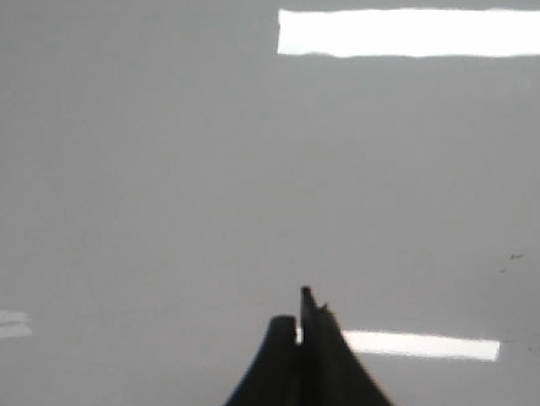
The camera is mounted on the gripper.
The depth at the spot at [229, 291] is 43.6cm.
Weighing the spot at [427, 7] against the spot at [533, 399] for camera distance, the nearer is the spot at [533, 399].
The spot at [293, 44] lies at roughly 46.8cm from the camera.
